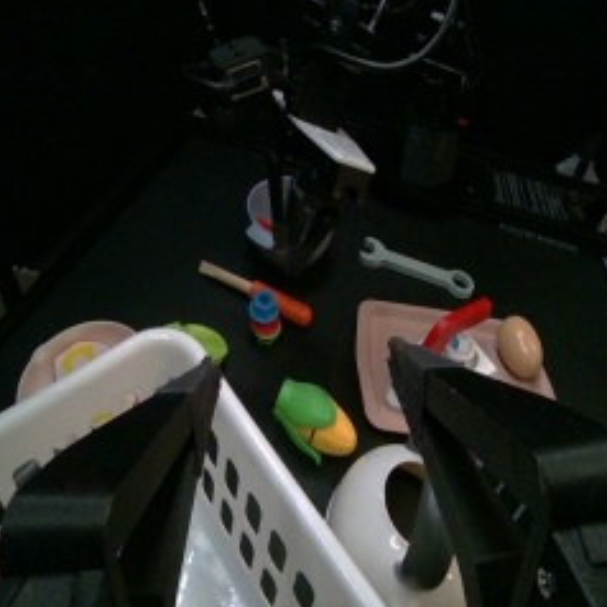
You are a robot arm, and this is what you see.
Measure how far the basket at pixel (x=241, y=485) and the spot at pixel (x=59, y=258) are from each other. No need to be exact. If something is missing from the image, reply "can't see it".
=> About 40cm.
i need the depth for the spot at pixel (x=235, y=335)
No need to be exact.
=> About 50cm.
